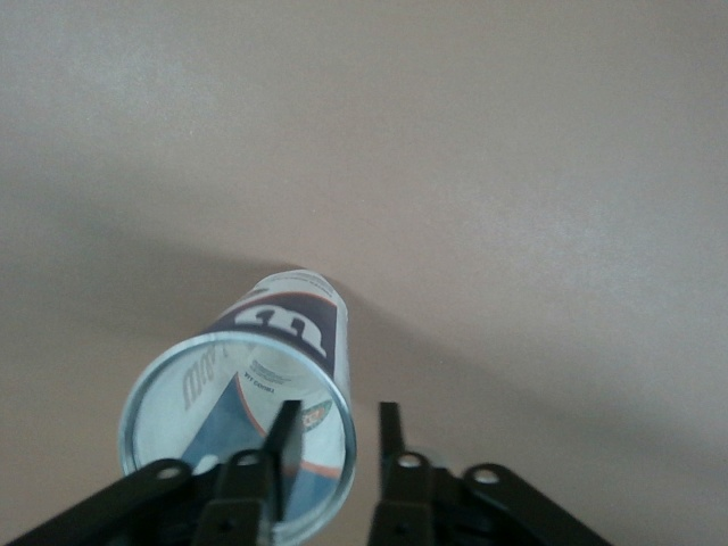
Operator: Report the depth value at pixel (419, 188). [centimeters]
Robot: 33.4 centimeters
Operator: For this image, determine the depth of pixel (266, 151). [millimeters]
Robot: 326 millimeters
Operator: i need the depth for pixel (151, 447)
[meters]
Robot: 0.154 meters
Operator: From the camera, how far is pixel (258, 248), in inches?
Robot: 13.2 inches
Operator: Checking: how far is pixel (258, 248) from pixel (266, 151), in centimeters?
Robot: 7.2 centimeters
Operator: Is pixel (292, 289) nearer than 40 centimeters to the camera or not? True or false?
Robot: True
